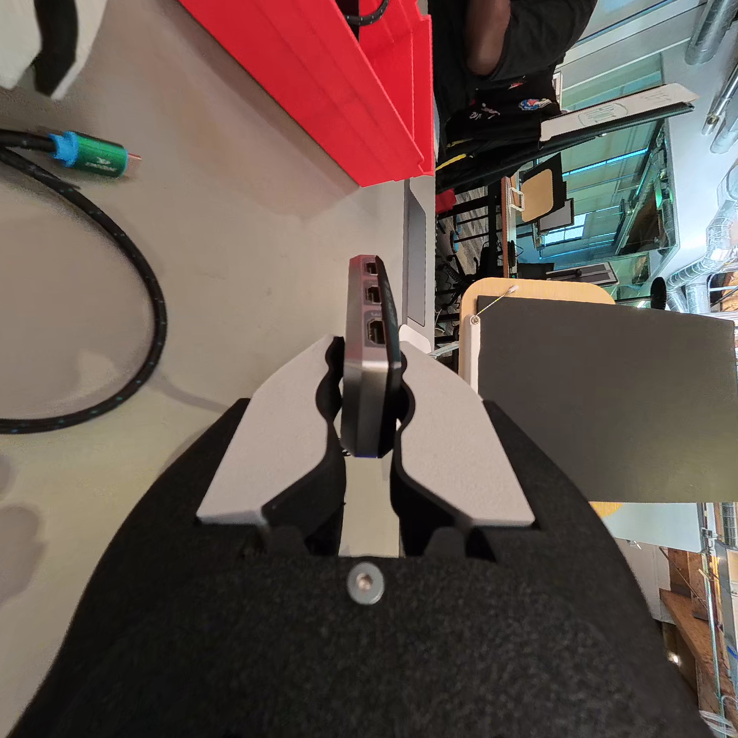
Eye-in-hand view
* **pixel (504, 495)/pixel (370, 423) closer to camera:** pixel (504, 495)
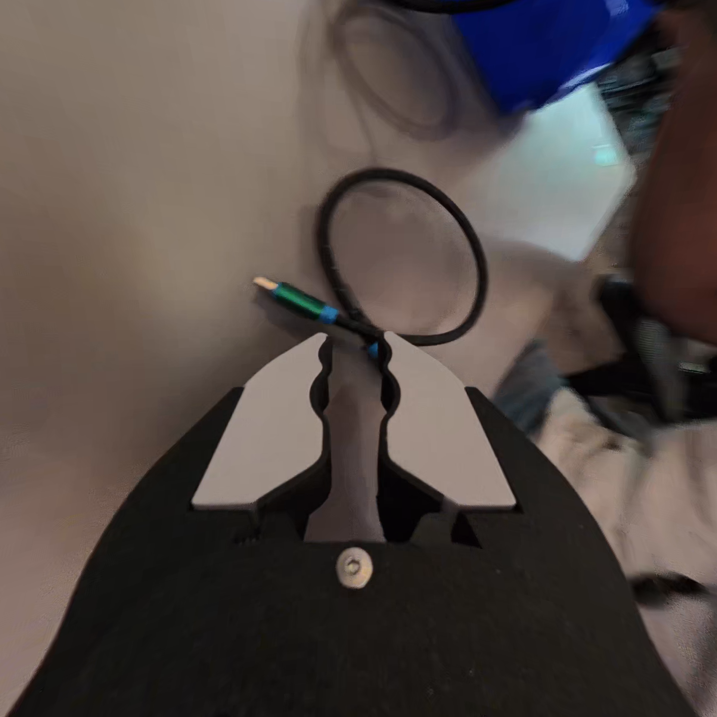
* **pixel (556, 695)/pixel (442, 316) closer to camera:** pixel (556, 695)
